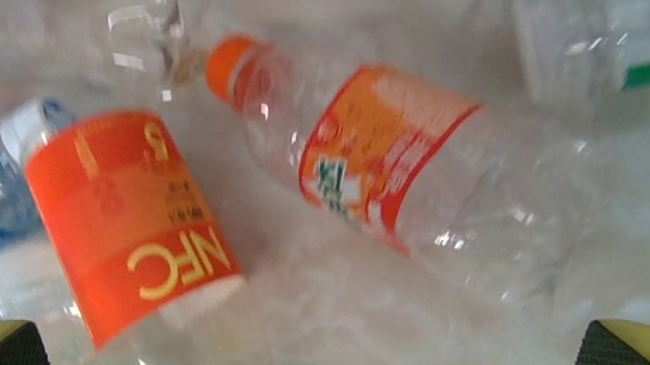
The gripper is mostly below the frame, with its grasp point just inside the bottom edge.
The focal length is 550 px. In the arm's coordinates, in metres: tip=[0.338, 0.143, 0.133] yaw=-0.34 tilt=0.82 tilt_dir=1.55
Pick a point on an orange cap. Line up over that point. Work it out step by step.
Orange cap: at (228, 56)
Going straight down, the gripper lands at: (420, 333)
Gap right in the picture ~ -0.066 m
Gap up in the picture ~ 0.109 m
Picture right, in the arm's axes = (cos(yaw), sin(yaw)) = (cos(-0.34), sin(-0.34)) = (0.943, -0.333)
Picture up, in the arm's axes = (-sin(yaw), cos(yaw)) = (0.333, 0.943)
Move = gap right * picture right + gap up * picture up = -0.066 * (0.943, -0.333) + 0.109 * (0.333, 0.943) = (-0.026, 0.125) m
Target = tip + move = (0.338, 0.143) + (-0.026, 0.125) = (0.312, 0.268) m
Distance to move = sqrt((-0.026)**2 + 0.125**2) = 0.128 m
Lined up to begin with (within 0.02 m)? 0.128 >= 0.02, so no
